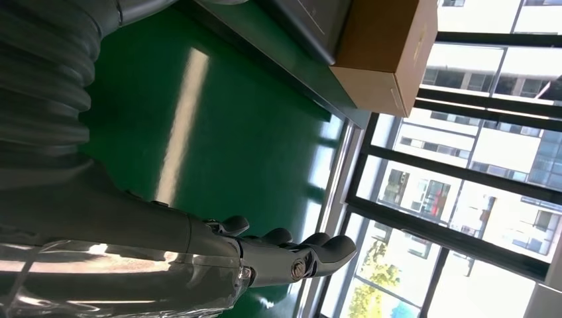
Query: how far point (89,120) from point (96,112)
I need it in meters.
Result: 0.009 m
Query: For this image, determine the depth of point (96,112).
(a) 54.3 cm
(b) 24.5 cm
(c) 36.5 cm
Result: (b) 24.5 cm
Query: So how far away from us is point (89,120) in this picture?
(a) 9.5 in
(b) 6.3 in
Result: (a) 9.5 in
